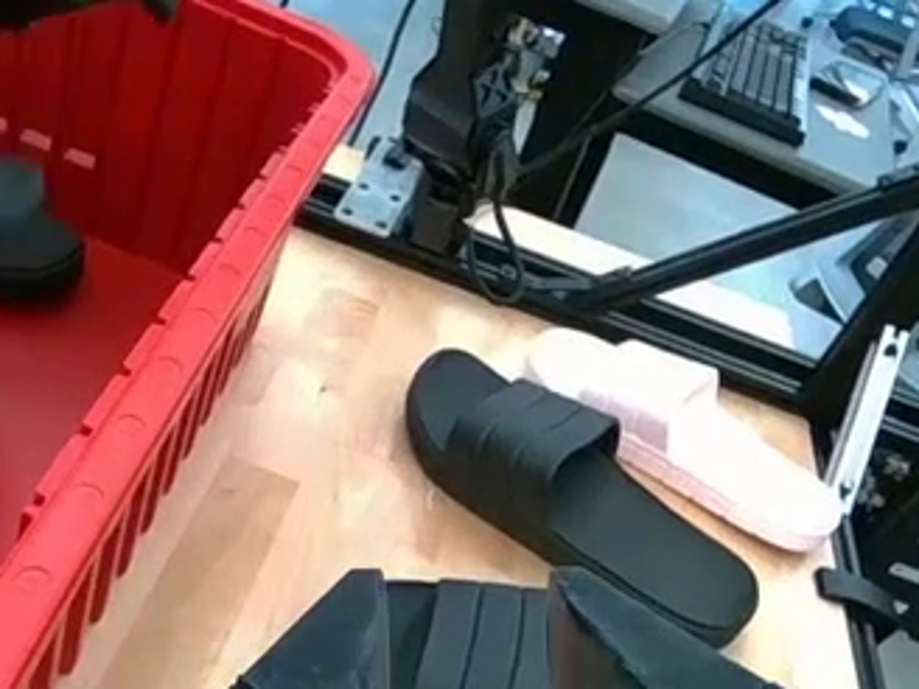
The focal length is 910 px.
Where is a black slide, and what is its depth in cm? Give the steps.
Location: (511, 443)
Endpoints: (412, 379), (754, 603)
Size in pixels = √((754 - 412)² + (603 - 379)²) = 409 px
Real size ≈ 25.8 cm
Depth = focal length × real size / size in pixels = 910 × 25.8 / 409 = 57.4 cm
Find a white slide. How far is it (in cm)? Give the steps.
Location: (648, 387)
Endpoints: (537, 339), (838, 514)
Size in pixels = √((838 - 537)² + (514 - 339)²) = 348 px
Real size ≈ 24.9 cm
Depth = focal length × real size / size in pixels = 910 × 24.9 / 348 = 65.1 cm
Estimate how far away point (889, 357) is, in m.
0.710
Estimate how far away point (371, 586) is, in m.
0.099
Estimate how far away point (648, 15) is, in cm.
108.5
